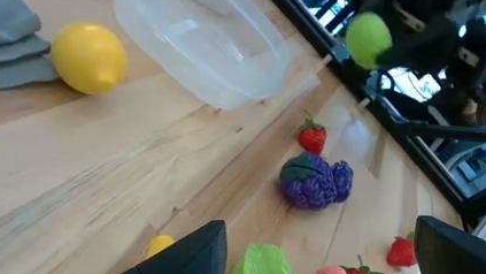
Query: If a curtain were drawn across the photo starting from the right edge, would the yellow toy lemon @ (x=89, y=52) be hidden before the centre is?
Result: no
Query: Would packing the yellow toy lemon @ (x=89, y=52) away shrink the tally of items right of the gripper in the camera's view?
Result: no
